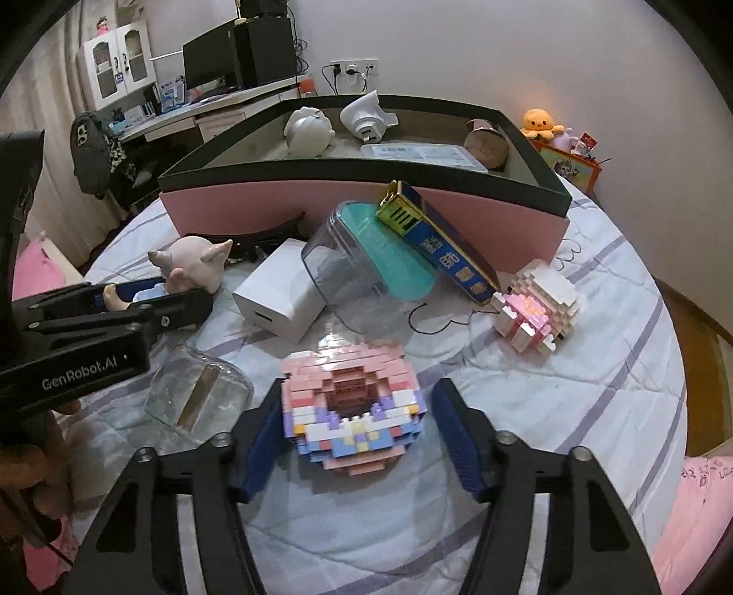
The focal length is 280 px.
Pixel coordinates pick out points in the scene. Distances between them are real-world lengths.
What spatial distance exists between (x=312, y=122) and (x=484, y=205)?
200 mm

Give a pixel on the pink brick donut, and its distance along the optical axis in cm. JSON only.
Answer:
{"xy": [353, 408], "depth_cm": 11.1}

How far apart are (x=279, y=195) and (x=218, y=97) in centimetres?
139.4

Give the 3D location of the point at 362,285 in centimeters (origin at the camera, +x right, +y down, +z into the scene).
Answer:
(0.1, -1.0, 10.4)

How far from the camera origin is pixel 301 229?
0.548 ft

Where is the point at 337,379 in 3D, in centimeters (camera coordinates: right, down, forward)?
(-0.9, 2.4, 10.3)

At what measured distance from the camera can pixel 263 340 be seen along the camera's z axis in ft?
0.45

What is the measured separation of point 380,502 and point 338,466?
0.03 metres

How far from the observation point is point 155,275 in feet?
0.57

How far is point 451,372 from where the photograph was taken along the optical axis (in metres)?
0.12

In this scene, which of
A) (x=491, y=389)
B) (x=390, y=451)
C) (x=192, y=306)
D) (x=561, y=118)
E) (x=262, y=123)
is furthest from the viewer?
(x=561, y=118)

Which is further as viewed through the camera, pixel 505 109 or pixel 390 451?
pixel 505 109

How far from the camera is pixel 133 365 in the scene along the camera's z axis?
7.7 cm

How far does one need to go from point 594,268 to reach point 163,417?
0.29 metres

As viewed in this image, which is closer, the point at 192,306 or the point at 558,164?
the point at 192,306

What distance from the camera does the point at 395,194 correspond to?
10.7 centimetres

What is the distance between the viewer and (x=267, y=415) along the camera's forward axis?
0.09 m

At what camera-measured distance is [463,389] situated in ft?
0.38
